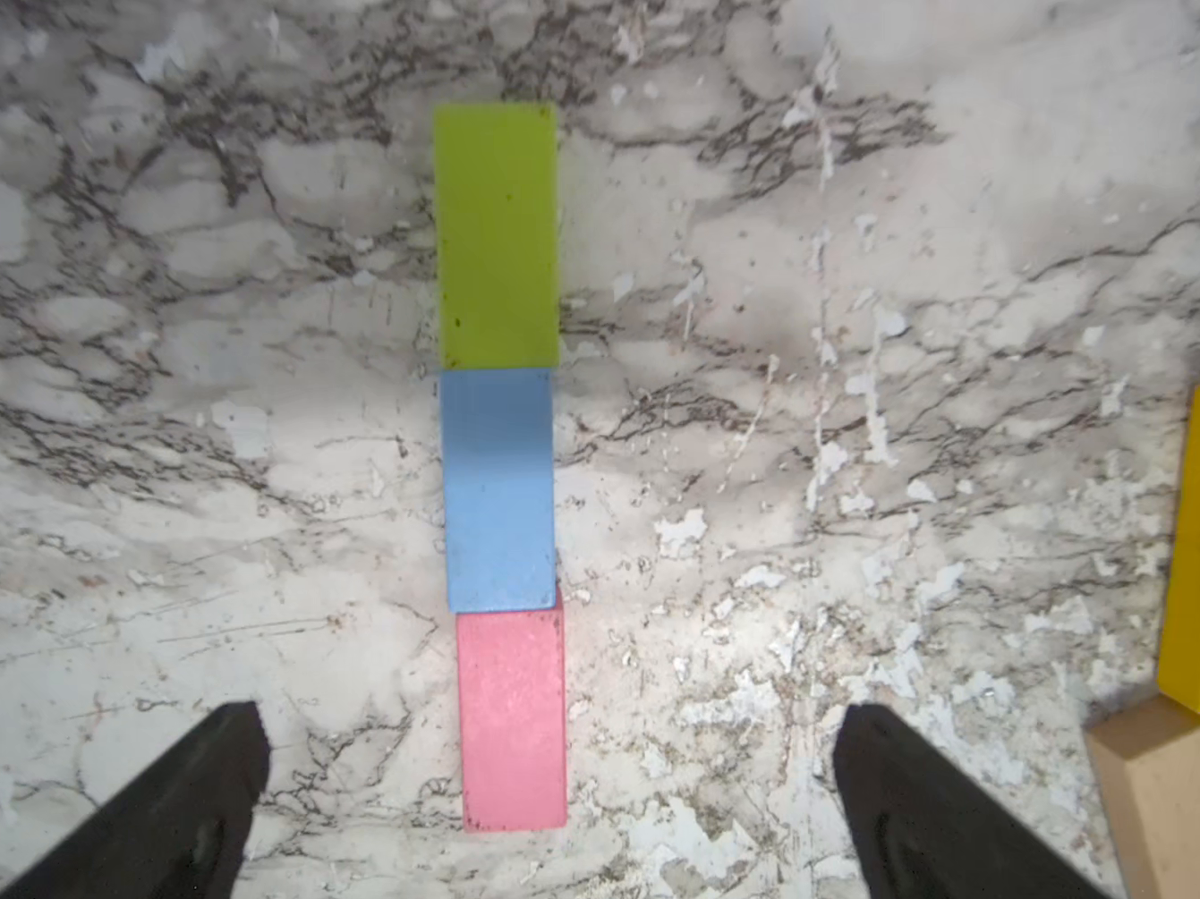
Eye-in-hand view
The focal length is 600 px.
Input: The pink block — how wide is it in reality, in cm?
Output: approx. 2.8 cm
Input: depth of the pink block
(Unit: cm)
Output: approx. 15.8 cm
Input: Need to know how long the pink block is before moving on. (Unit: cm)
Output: approx. 5.6 cm
